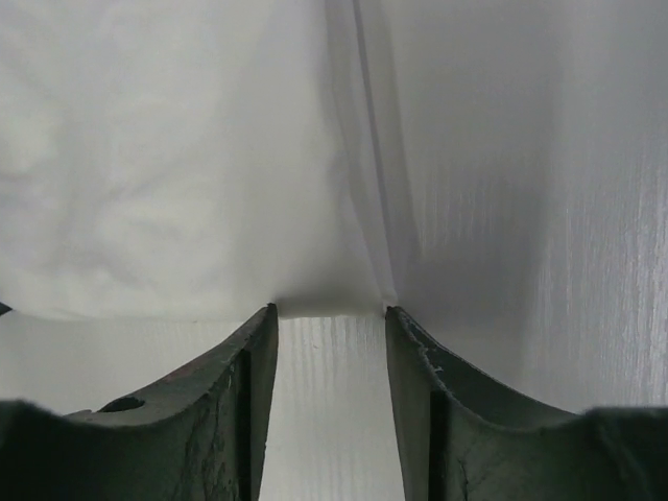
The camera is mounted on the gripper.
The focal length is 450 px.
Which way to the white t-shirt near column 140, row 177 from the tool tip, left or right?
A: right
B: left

B

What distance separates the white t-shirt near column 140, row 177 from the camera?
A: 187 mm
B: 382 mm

A

